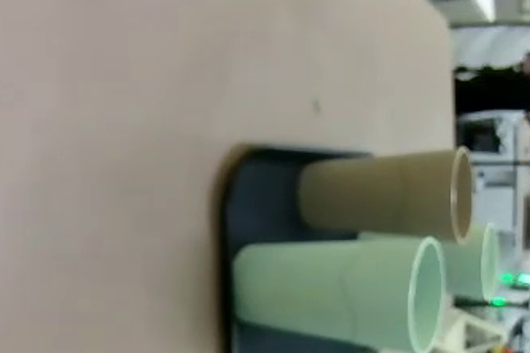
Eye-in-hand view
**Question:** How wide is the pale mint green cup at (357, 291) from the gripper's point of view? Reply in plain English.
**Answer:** The span of the pale mint green cup at (357, 291) from edge to edge is 7.3 cm.

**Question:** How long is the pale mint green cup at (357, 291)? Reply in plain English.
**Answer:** The object referred to as the pale mint green cup at (357, 291) is roughly 17.0 cm long.

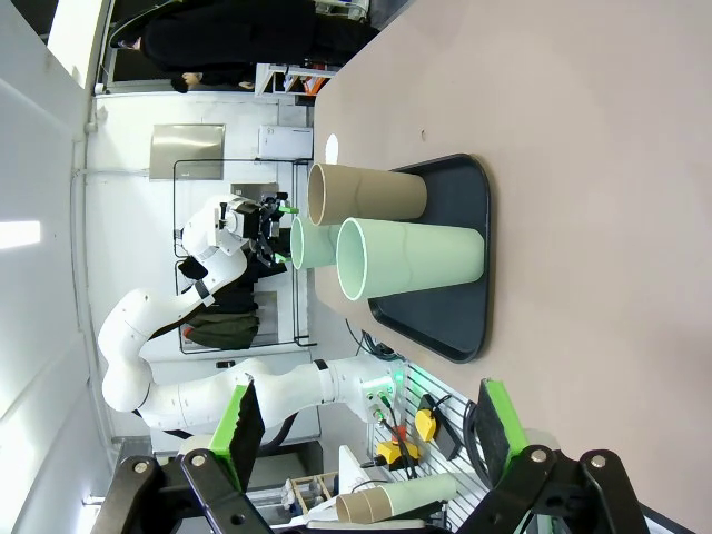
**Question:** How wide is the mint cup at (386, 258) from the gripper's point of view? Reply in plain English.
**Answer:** The span of the mint cup at (386, 258) from edge to edge is 7.0 cm.

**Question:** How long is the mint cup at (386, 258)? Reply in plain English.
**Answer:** The object referred to as the mint cup at (386, 258) is roughly 16.9 cm long.

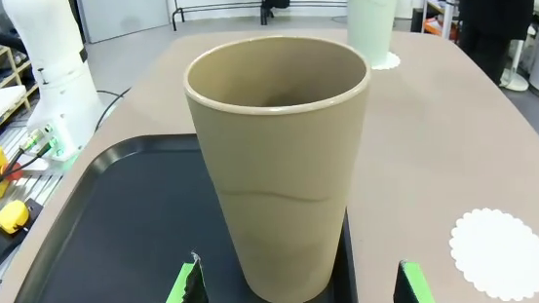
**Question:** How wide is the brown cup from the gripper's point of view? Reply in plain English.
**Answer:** The span of the brown cup from edge to edge is 6.9 cm.

